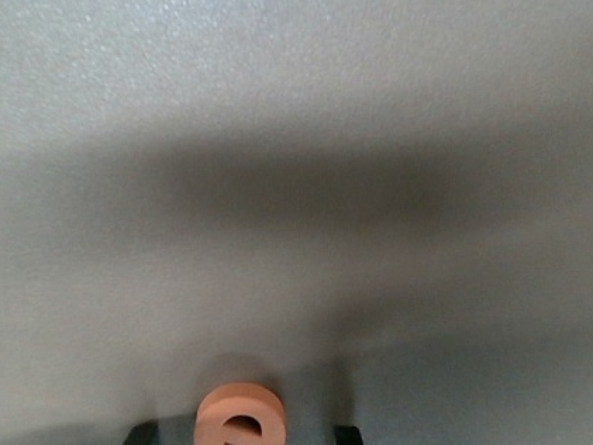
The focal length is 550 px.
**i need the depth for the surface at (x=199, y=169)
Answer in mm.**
Approx. 133 mm

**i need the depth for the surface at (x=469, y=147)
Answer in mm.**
Approx. 138 mm

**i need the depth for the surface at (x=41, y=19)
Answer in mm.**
Approx. 122 mm

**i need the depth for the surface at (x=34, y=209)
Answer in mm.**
Approx. 131 mm

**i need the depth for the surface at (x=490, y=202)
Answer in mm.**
Approx. 141 mm

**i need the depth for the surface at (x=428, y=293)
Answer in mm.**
Approx. 145 mm

